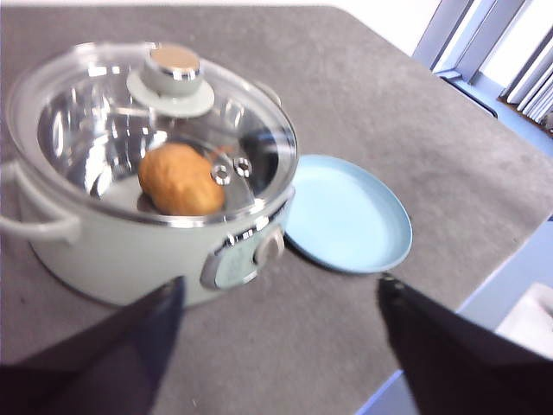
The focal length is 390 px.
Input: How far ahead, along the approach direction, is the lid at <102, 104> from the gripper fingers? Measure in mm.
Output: 282 mm.
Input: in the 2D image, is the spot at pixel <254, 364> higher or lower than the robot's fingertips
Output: Lower.
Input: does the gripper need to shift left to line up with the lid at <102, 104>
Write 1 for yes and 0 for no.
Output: 1
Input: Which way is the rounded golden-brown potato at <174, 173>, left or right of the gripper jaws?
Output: Left.
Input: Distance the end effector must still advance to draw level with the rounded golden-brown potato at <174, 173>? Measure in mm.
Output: 231 mm.
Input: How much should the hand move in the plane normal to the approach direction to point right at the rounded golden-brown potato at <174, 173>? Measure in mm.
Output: 99 mm left, 24 mm down.
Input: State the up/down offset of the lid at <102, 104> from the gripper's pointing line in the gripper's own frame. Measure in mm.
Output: 32 mm up.
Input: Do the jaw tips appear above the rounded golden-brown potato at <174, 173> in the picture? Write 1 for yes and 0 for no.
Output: 0.
